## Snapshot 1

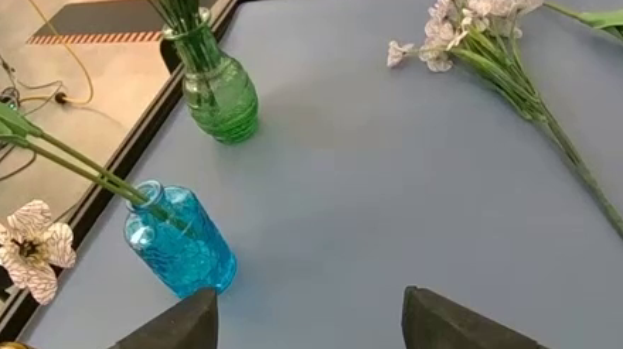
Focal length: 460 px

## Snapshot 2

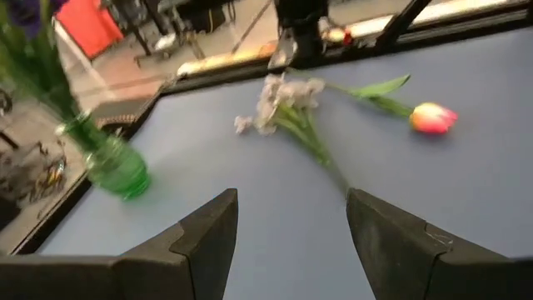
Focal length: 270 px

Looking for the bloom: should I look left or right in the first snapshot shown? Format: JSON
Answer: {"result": "left"}
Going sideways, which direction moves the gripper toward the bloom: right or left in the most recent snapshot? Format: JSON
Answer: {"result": "right"}
